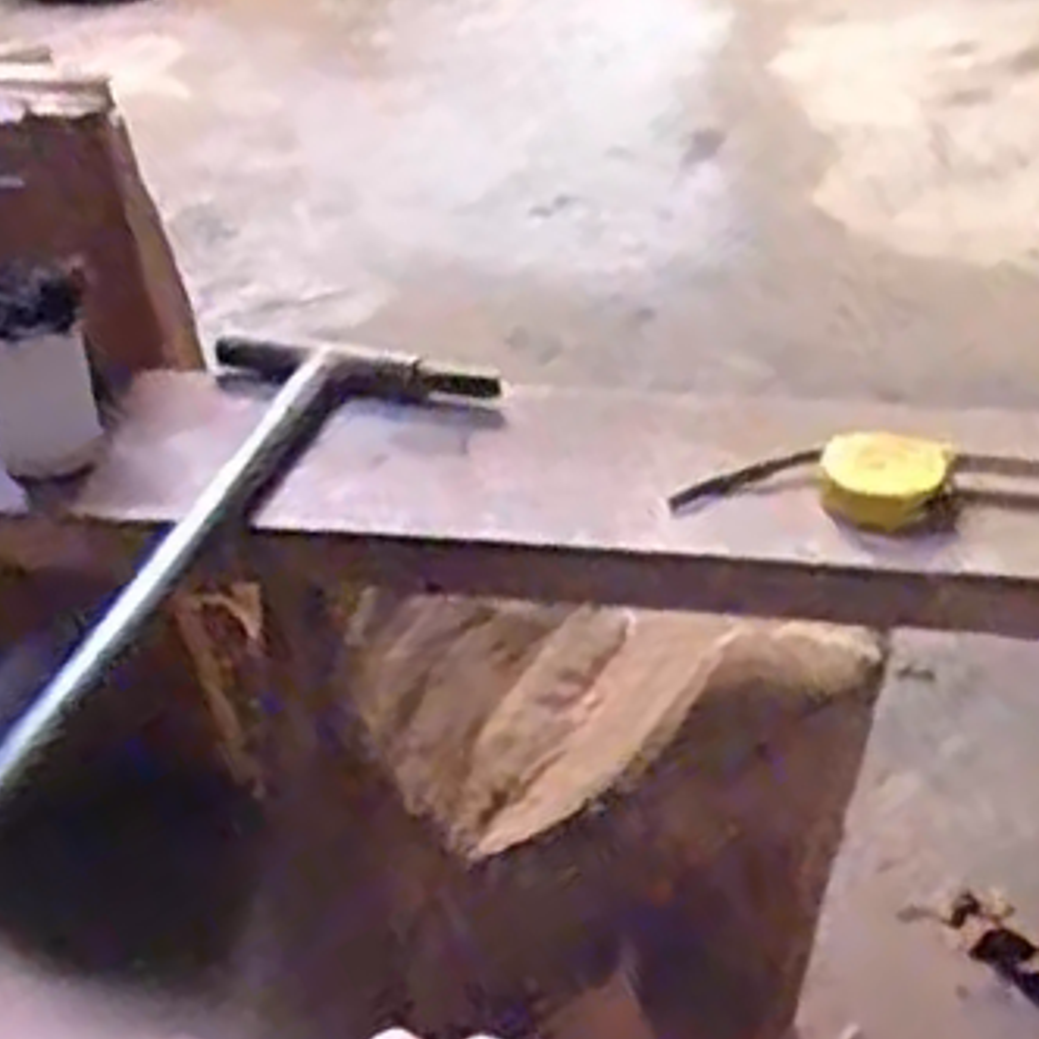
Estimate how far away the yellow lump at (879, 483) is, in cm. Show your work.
Endpoints: (818, 483), (954, 483)
Actual size ≈ 6.5 cm
Size in pixels = 954 - 818 = 136 px
Focal length ≈ 1770 px
Depth = focal length · actual size / size in pixels = 1770 · 6.5 / 136 = 84.6 cm
